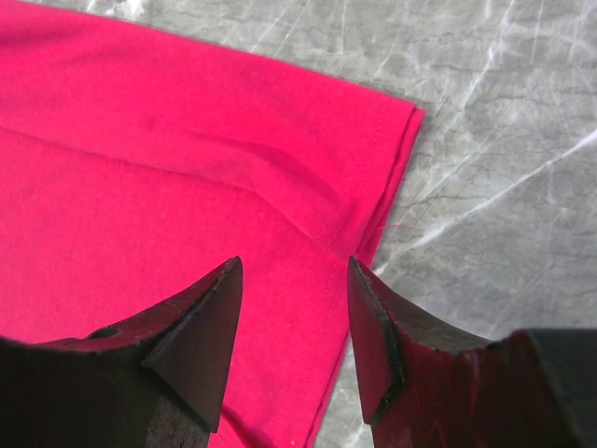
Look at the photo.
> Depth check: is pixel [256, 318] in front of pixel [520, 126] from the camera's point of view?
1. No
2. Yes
1. No
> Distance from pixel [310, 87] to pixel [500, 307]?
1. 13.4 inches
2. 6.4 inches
2. 6.4 inches
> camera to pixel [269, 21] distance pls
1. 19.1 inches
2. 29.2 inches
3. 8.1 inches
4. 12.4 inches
3. 8.1 inches
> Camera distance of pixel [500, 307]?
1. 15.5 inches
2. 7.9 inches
2. 7.9 inches
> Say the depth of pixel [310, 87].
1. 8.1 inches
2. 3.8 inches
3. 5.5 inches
1. 8.1 inches
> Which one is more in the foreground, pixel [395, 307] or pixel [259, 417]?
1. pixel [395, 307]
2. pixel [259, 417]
1. pixel [395, 307]
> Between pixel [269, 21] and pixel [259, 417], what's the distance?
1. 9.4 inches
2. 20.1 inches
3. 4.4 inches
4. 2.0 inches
1. 9.4 inches
